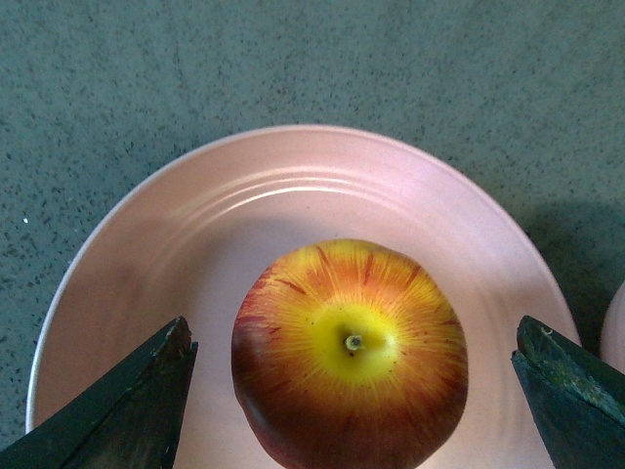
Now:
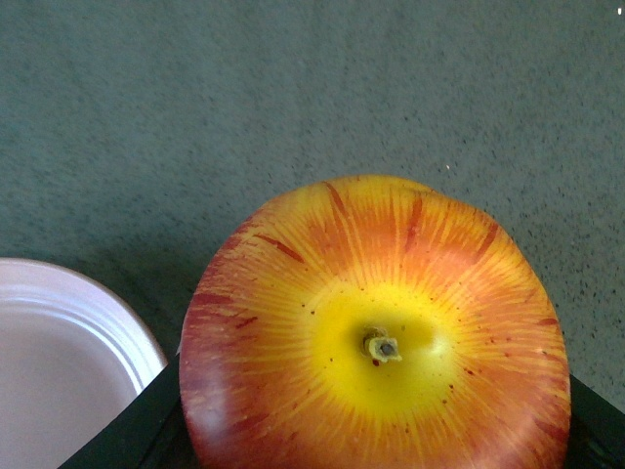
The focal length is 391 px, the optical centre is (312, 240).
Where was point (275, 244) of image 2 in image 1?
moved
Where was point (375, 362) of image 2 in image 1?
moved
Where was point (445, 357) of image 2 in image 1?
moved
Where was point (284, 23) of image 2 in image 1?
out of view
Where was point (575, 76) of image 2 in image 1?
out of view
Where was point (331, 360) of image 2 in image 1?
moved
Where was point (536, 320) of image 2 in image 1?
moved
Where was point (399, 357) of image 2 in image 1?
moved
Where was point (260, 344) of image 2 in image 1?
moved
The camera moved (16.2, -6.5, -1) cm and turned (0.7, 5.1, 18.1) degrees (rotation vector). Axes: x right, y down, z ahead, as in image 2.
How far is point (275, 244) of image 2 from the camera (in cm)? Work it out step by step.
In image 1: it moved, so can't triangulate
Depth ≈ 6.5 cm
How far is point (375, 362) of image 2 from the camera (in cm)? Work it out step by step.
In image 1: it moved, so can't triangulate
Depth ≈ 6.2 cm
